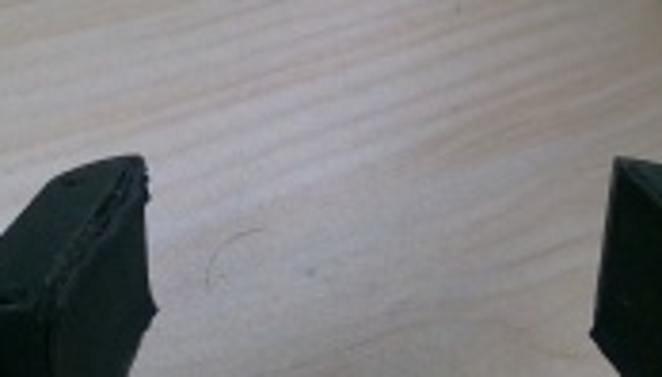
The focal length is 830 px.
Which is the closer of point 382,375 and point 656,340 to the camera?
point 656,340

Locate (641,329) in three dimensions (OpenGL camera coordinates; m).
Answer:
(0.035, -0.016, -0.093)

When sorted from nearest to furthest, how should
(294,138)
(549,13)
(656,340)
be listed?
(656,340), (294,138), (549,13)

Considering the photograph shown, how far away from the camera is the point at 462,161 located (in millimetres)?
159

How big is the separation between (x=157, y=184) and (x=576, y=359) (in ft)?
0.259

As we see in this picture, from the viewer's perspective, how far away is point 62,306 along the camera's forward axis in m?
0.071

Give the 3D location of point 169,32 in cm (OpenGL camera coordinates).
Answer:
(-3.3, 3.2, -16.7)

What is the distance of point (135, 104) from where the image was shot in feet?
0.515

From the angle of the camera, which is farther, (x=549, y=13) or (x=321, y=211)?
(x=549, y=13)

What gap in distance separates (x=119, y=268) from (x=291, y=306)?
0.182 feet

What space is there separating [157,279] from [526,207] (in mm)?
69

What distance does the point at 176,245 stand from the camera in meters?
0.143

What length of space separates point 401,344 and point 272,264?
0.085ft

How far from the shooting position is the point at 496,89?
0.169 meters

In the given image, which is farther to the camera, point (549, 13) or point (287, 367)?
point (549, 13)

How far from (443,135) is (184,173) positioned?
0.165 feet

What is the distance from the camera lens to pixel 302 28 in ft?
0.562

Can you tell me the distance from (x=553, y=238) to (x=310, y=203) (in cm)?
4.5

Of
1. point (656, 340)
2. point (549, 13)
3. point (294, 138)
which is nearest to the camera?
point (656, 340)

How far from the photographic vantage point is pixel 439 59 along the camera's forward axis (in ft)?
0.561

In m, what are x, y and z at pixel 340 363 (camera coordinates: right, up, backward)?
(0.001, -0.029, -0.136)

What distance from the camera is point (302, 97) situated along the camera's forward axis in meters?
0.162

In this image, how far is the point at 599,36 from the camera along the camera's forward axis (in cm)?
17.9
